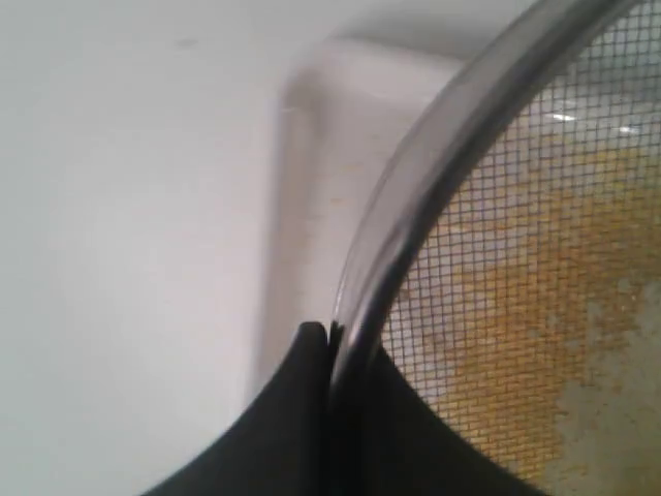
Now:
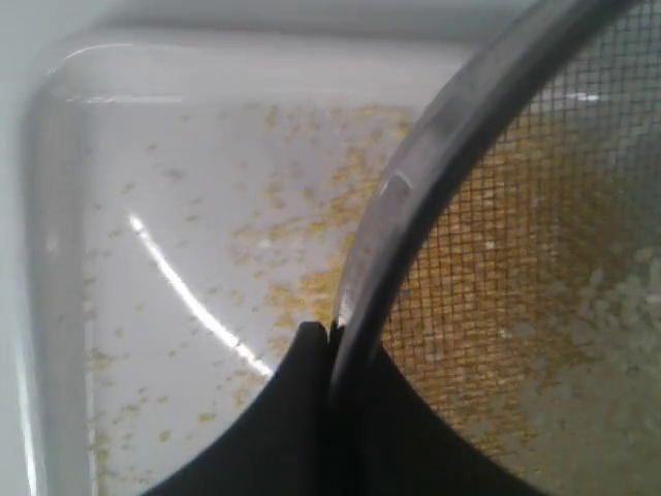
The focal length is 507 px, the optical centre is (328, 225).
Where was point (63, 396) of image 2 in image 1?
[283, 323]
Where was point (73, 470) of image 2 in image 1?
hidden
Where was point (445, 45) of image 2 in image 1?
out of view
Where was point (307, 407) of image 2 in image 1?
on the gripper
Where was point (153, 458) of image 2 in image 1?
hidden
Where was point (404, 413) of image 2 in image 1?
on the gripper
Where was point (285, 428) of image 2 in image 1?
on the gripper
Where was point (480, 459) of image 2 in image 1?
on the gripper
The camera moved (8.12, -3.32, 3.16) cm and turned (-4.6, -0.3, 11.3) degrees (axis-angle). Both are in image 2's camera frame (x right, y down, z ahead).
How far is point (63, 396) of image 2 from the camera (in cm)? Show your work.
Match in image 1: (283, 323)
Lens distortion: small
With the camera's turn undone = (283, 323) rotated by (4.6, 0.3, -11.3) degrees = (302, 288)
Shift in x = 302 - 63 = 239 px
Pixels from centre = 302 - 328 = -26 px
Depth = (focal length * move right - pixels from centre * move ahead) / shift = (507 * 8.12 - (-26) * 3.16) / 239 = (4116.84 - (-82.16)) / 239 = 4199 / 239 = 17.6 cm
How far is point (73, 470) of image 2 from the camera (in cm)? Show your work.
Match in image 1: hidden, so can't triangulate
Depth by eye: about 18.5 cm
